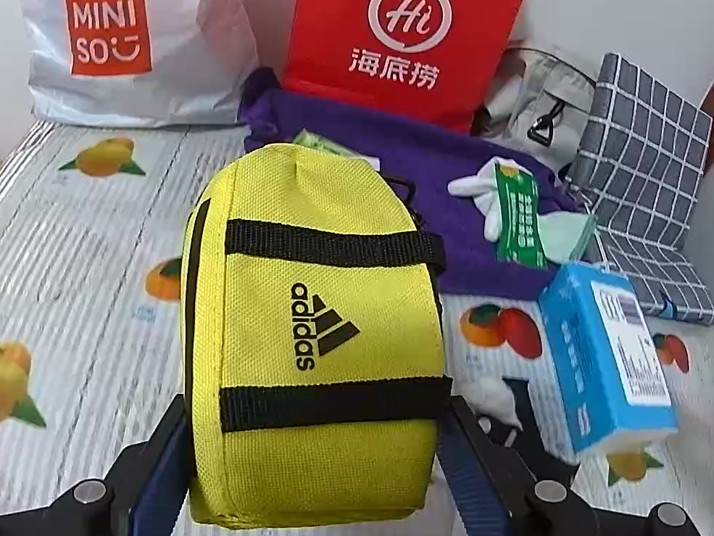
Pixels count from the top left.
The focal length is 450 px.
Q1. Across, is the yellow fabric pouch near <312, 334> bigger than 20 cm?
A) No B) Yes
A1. A

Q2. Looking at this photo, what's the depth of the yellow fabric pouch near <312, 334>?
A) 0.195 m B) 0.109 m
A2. B

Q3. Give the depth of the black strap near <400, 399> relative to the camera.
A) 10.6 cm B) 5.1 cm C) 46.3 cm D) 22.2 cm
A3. A

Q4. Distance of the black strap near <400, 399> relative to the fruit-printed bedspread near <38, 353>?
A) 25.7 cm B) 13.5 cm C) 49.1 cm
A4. A

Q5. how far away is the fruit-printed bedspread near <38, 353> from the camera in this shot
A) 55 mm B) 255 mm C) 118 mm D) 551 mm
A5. B

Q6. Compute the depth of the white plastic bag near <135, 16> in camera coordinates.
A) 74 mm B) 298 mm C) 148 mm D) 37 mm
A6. B

